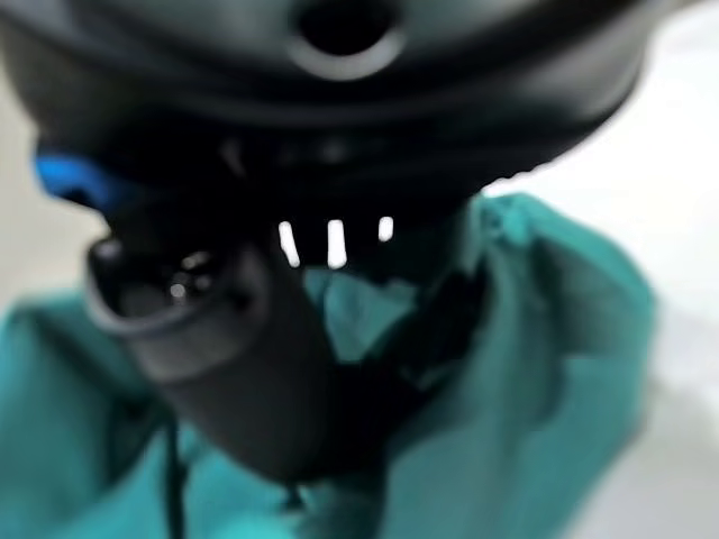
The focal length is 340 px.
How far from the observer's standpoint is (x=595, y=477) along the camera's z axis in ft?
0.366

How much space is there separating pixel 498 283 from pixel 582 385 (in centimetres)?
4.4

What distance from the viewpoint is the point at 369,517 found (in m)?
0.093

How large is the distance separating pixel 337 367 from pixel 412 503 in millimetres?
47

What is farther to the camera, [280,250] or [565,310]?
[565,310]

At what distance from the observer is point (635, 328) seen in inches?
5.36

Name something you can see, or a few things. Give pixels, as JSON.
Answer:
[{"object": "teal garment", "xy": [539, 383]}]

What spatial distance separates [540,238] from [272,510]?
15.9cm

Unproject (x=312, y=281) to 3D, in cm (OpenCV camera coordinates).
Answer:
(-1.4, 0.0, 10.0)

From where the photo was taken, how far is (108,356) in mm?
149

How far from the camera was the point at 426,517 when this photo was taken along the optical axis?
9.4cm

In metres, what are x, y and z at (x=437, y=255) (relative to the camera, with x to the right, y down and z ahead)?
(0.026, -0.008, 0.110)

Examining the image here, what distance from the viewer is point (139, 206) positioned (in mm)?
58

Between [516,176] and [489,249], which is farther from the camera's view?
[489,249]

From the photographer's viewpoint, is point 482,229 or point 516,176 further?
point 482,229

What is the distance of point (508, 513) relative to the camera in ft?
0.320

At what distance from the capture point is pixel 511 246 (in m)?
0.154

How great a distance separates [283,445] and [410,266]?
0.061 meters
